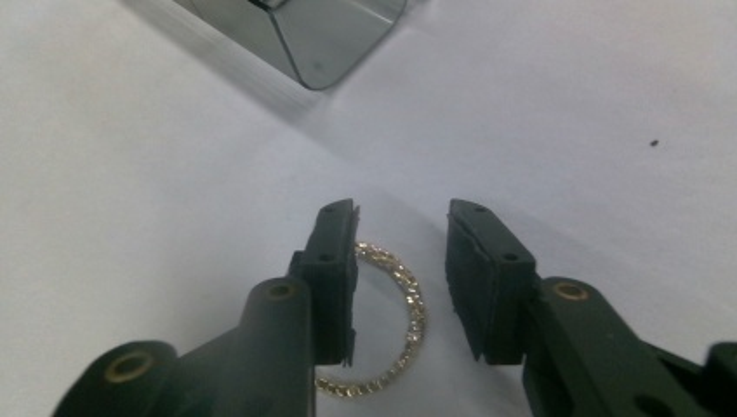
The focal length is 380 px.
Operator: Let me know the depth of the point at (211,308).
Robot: about 0.121 meters
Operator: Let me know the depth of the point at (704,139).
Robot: about 0.119 meters
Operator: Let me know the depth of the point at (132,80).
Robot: about 0.165 meters
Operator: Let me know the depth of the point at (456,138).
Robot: about 0.132 meters
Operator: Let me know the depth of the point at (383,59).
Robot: about 0.149 meters
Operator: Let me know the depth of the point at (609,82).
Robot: about 0.131 meters
